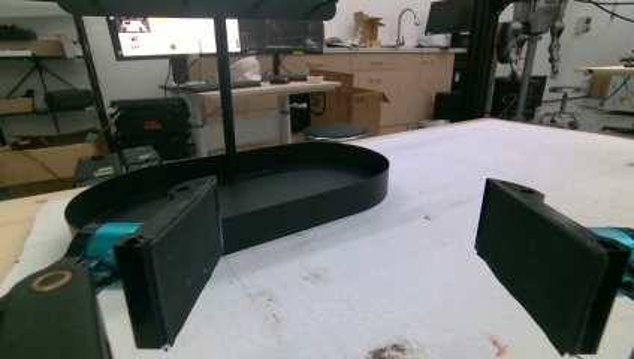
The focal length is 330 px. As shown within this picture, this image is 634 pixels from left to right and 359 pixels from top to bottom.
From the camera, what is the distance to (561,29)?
10.010 feet

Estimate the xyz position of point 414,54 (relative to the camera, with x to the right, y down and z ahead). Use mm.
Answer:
(971, -1242, 3217)

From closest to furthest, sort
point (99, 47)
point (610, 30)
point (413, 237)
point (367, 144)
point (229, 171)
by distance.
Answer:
point (413, 237)
point (229, 171)
point (367, 144)
point (99, 47)
point (610, 30)

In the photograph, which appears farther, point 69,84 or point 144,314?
point 69,84

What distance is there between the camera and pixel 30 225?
31.5 cm

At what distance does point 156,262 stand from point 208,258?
28 millimetres

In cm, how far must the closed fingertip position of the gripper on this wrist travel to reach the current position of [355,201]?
18.2

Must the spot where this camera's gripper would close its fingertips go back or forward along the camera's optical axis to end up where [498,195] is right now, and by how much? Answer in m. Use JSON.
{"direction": "back", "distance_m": 0.024}

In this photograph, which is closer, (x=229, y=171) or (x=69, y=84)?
(x=229, y=171)

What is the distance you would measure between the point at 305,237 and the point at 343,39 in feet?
10.526

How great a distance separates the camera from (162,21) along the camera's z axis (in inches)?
58.17

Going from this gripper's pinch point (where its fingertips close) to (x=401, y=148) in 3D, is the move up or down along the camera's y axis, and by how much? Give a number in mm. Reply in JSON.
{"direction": "up", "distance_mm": 55}

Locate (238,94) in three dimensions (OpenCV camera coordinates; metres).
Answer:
(-0.346, -0.371, 1.425)

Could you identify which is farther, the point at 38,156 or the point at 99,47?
the point at 99,47

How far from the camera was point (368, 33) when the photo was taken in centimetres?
307.6

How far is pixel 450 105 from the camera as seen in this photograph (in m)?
3.296

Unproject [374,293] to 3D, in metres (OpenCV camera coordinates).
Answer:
(0.036, 0.071, 0.201)

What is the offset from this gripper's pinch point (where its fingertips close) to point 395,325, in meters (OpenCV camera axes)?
(0.033, 0.072, 0.064)

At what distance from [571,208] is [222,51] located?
368 millimetres

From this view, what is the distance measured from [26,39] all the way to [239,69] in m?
1.677

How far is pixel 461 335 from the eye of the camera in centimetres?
16.9

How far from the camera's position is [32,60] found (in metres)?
2.391

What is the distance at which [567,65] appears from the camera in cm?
466.1

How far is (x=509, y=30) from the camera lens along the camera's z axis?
312.1cm

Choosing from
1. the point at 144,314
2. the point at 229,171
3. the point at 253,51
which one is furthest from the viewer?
the point at 253,51

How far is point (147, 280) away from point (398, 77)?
3.411 metres

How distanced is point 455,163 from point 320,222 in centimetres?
24.0
